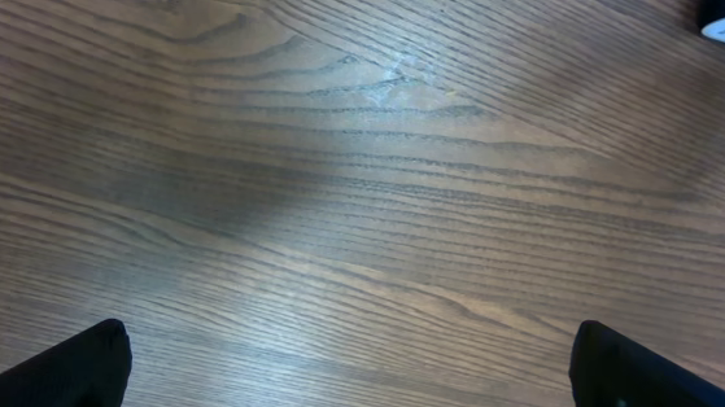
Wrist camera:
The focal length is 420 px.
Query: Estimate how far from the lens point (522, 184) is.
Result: Estimated at 281 mm.
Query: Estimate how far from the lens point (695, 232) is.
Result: Estimated at 321 mm.
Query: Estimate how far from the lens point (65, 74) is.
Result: Estimated at 210 mm.
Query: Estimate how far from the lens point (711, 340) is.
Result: Estimated at 356 mm.
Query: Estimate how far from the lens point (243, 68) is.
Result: Estimated at 227 mm.
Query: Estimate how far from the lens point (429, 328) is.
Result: Estimated at 299 mm.
